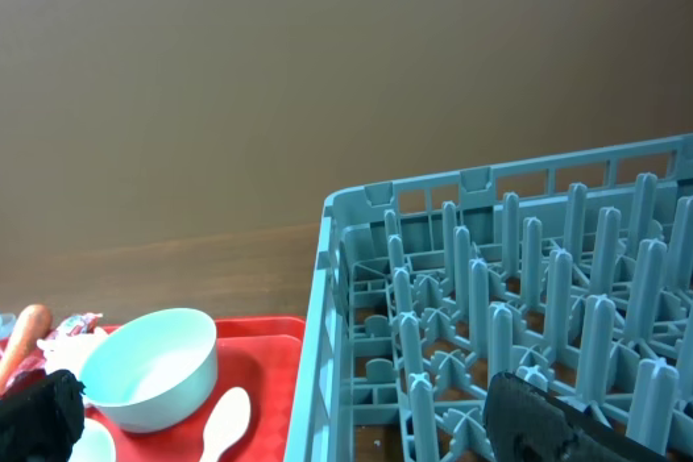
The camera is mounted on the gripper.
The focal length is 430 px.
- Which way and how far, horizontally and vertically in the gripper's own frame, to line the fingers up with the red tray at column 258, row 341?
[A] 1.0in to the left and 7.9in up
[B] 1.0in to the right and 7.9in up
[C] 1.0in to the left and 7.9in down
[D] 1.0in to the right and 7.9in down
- C
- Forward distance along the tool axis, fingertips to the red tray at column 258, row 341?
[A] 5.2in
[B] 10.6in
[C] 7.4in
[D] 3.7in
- B
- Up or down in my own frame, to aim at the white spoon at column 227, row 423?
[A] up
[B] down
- B
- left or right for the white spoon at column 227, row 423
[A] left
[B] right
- A
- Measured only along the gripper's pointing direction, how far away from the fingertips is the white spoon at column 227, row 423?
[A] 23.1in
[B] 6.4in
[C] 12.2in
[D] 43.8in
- B
